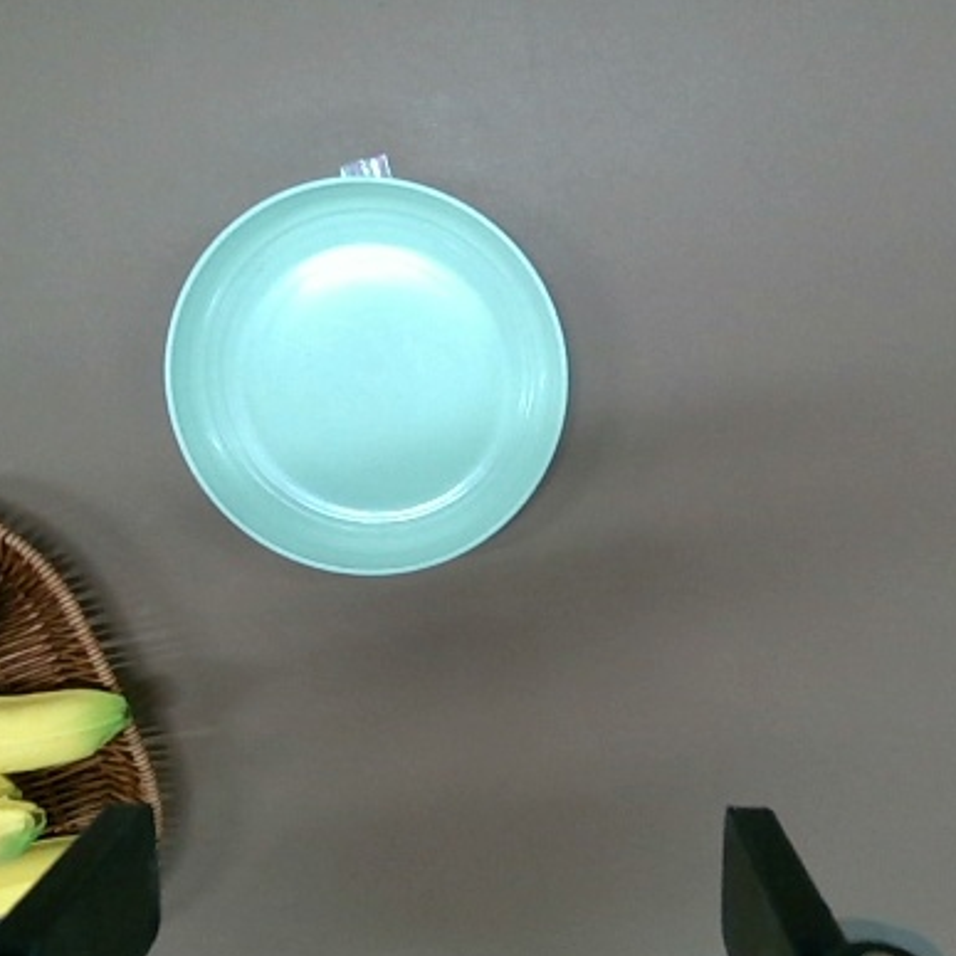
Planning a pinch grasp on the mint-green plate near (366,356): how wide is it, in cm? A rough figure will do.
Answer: 20 centimetres
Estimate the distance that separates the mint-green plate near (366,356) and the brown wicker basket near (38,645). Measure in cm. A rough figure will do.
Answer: 24 centimetres
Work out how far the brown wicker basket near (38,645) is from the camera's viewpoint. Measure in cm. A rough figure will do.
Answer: 51 centimetres
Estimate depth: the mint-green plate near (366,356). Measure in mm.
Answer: 487 millimetres
